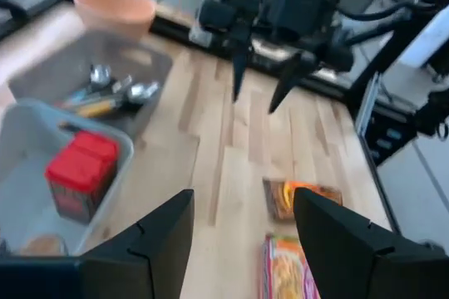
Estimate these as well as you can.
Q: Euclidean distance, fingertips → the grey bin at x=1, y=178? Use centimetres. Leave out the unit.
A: 32.3
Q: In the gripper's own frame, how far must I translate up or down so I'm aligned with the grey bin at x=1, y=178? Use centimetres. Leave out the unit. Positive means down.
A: 7.6
